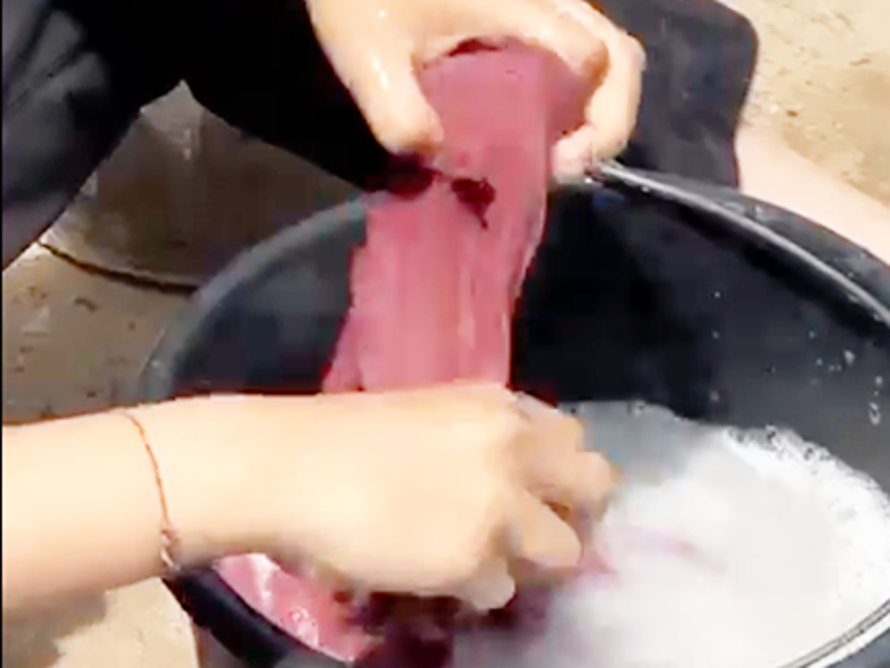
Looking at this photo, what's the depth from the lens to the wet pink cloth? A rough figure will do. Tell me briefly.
About 1016mm from the camera.
